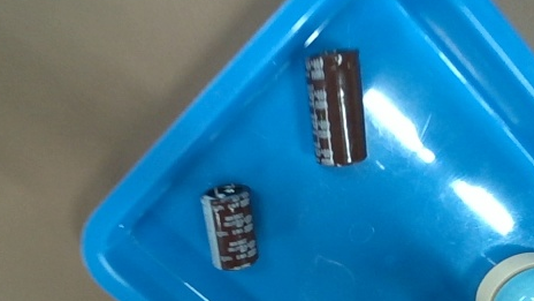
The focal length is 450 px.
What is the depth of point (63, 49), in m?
0.260
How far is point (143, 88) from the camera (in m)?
0.267
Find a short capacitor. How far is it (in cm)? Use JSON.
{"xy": [230, 227], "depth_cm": 26.3}
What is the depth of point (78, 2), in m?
0.252
